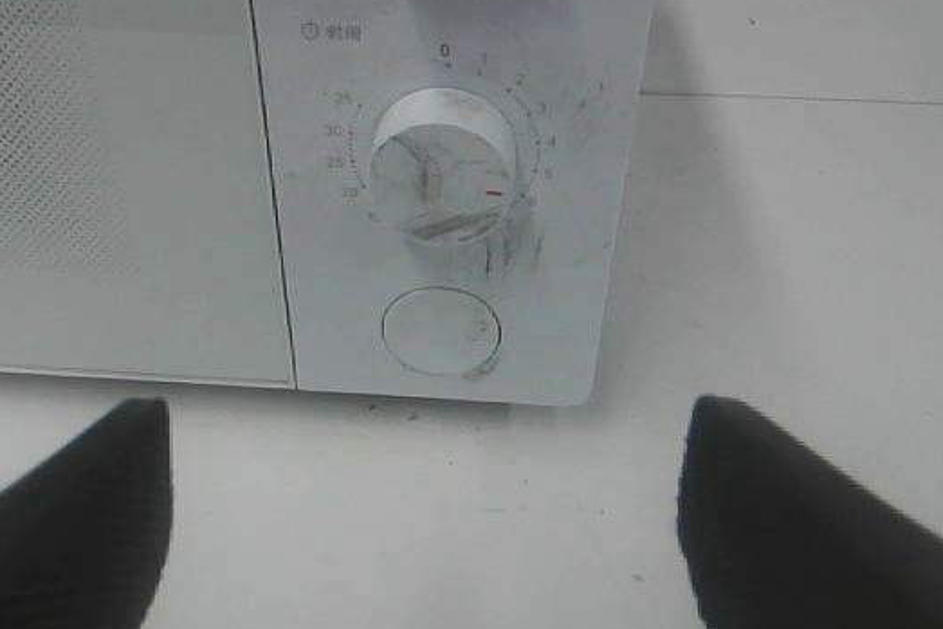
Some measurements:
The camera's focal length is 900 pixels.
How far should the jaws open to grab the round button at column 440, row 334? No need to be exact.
Somewhere near 0.04 m.
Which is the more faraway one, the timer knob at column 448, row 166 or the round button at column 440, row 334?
The farther one is the round button.
